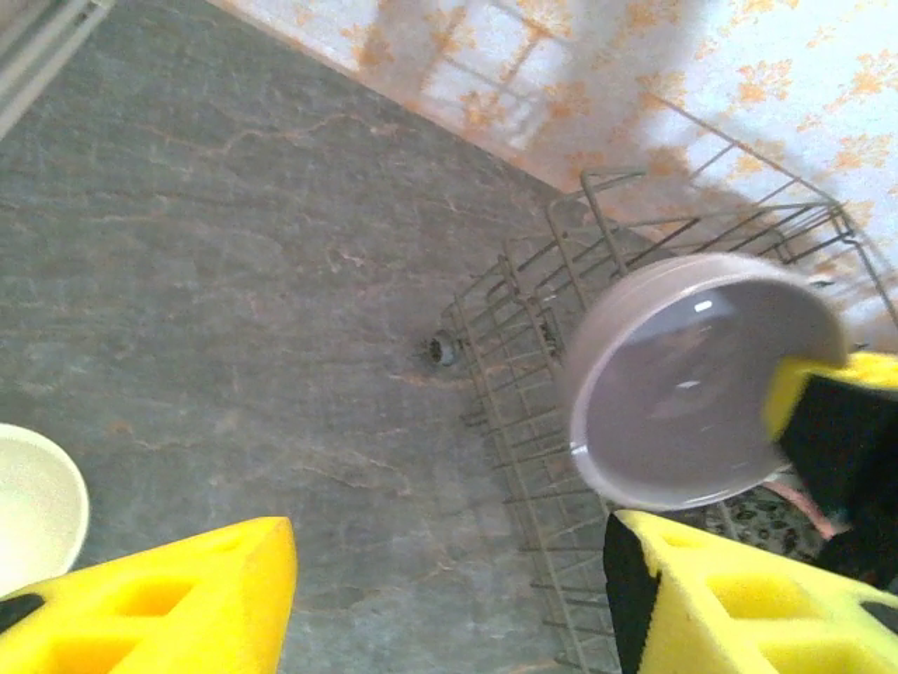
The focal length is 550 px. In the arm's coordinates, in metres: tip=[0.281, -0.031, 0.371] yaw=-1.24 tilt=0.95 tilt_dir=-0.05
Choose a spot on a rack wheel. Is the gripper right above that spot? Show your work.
Rack wheel: at (444, 344)
Spot straight below the gripper: (221, 568)
Gap right in the image ≈ 0.159 m
Gap up in the image ≈ 0.185 m
Image right, in the arm's axes = (cos(yaw), sin(yaw)) = (cos(-1.24), sin(-1.24)) = (0.325, -0.946)
Image up, in the arm's axes = (-sin(yaw), cos(yaw)) = (0.946, 0.325)
Move = gap right * image right + gap up * image up = 0.159 * (0.325, -0.946) + 0.185 * (0.946, 0.325) = (0.227, -0.090) m
New position = tip + move = (0.281, -0.031) + (0.227, -0.090) = (0.508, -0.121) m
Length of the move = sqrt(0.227^2 + (-0.090)^2) = 0.244 m
Lined up (within 0.02 m)? 0.244 >= 0.02, so no
